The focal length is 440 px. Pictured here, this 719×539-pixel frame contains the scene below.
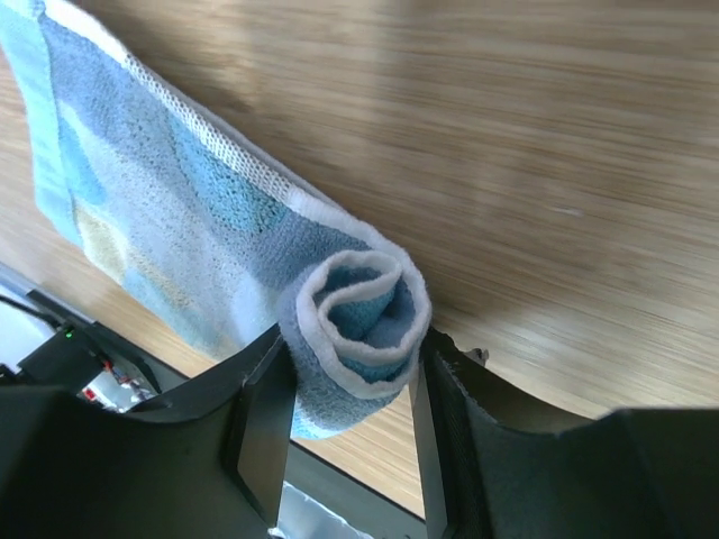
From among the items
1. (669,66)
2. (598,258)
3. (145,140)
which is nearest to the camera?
(669,66)

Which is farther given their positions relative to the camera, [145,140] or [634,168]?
[145,140]

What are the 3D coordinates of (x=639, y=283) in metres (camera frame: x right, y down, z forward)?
(0.061, 0.003, 0.095)

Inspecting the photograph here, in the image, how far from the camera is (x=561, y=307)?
111 millimetres

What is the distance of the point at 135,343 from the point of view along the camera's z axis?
0.413m

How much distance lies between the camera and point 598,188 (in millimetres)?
87

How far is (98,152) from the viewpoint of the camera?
0.536 feet

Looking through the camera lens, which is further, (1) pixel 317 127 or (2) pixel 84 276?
(2) pixel 84 276

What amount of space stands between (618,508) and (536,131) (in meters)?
0.070

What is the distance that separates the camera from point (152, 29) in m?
0.124

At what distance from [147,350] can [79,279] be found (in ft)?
0.288

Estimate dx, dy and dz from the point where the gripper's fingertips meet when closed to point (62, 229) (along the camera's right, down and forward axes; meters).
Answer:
(-0.152, -0.038, 0.077)

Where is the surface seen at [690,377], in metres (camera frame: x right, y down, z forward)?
(0.079, 0.026, 0.104)

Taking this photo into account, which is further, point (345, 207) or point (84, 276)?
point (84, 276)

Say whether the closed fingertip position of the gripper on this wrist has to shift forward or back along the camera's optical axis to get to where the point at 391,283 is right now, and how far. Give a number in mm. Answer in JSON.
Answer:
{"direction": "back", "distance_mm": 32}

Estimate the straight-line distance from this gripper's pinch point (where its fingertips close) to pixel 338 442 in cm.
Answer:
16.3

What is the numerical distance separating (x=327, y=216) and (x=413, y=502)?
0.232 meters

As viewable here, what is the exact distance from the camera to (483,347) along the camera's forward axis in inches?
5.46

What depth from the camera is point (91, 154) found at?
0.168 meters

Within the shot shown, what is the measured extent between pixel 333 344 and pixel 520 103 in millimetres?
69

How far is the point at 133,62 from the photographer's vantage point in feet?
0.415

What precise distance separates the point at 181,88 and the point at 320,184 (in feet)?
0.175

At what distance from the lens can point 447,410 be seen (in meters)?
0.086

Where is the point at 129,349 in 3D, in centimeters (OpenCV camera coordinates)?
(-22.6, 7.9, 42.7)

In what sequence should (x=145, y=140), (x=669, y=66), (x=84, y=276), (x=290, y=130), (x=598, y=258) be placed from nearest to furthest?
(x=669, y=66) < (x=598, y=258) < (x=290, y=130) < (x=145, y=140) < (x=84, y=276)

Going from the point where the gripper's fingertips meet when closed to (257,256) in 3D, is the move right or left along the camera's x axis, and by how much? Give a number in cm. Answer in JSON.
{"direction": "left", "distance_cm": 3.1}

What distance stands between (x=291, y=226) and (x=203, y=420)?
0.252ft
